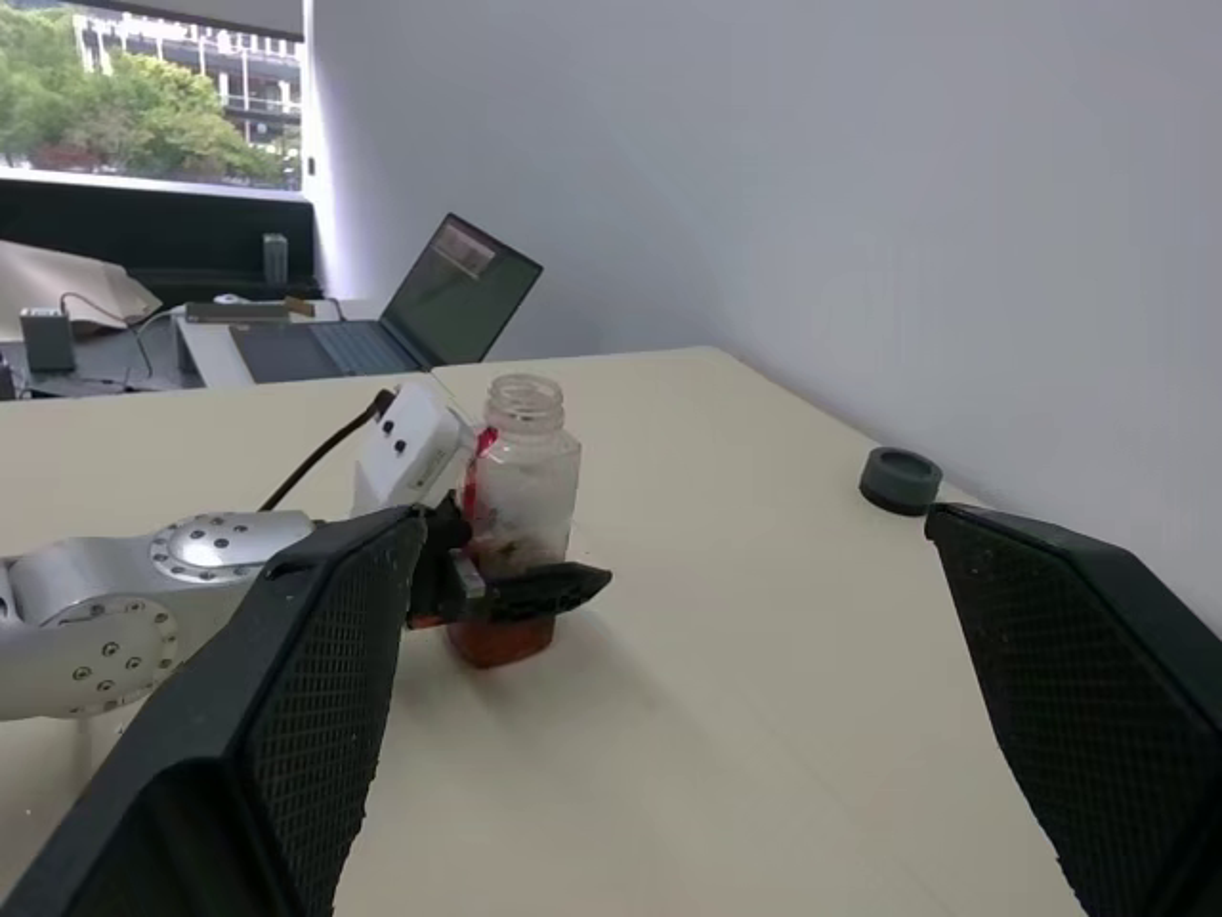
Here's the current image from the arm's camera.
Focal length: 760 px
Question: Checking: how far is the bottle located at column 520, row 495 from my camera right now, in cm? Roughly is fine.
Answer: 36

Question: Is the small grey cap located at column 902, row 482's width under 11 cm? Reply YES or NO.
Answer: YES.

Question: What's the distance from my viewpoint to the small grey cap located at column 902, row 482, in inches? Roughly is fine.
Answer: 24

